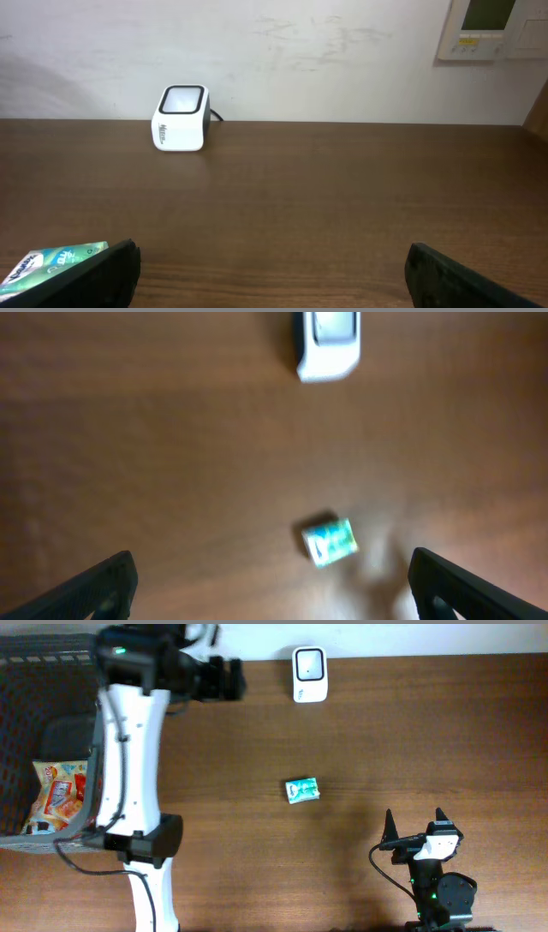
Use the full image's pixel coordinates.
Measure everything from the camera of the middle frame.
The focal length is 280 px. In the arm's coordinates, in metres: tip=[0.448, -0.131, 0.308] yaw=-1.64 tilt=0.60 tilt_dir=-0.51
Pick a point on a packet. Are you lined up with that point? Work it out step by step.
Packet: at (330, 542)
Where the gripper would land if it went straight down: (210, 506)
Offset right in the image ≈ 0.175 m
Offset up in the image ≈ -0.053 m
Image right, in the arm's axes = (cos(yaw), sin(yaw)) = (cos(-1.64), sin(-1.64)) = (-0.069, -0.998)
Image up, in the arm's axes = (-sin(yaw), cos(yaw)) = (0.998, -0.069)
Move = offset right · image right + offset up · image up = 0.175 · (-0.069, -0.998) + (-0.053) · (0.998, -0.069) = (-0.065, -0.171) m
Goal = tip + move = (0.448, -0.131) + (-0.065, -0.171) = (0.383, -0.302) m
Length of the move = √((-0.065)² + (-0.171)²) = 0.183 m
Lined up (within 0.02 m)? 0.183 ≥ 0.02, so no
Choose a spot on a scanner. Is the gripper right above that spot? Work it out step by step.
Scanner: at (328, 343)
Where the gripper would land if it went straight down: (210, 506)
Offset right in the image ≈ 0.152 m
Offset up in the image ≈ 0.235 m
Image right, in the arm's axes = (cos(yaw), sin(yaw)) = (cos(-1.64), sin(-1.64)) = (-0.069, -0.998)
Image up, in the arm's axes = (-sin(yaw), cos(yaw)) = (0.998, -0.069)
Move = offset right · image right + offset up · image up = 0.152 · (-0.069, -0.998) + 0.235 · (0.998, -0.069) = (0.224, -0.168) m
Goal = tip + move = (0.448, -0.131) + (0.224, -0.168) = (0.672, -0.299) m
Length of the move = √(0.224² + (-0.168)²) = 0.280 m
Lined up (within 0.02 m)? 0.280 ≥ 0.02, so no
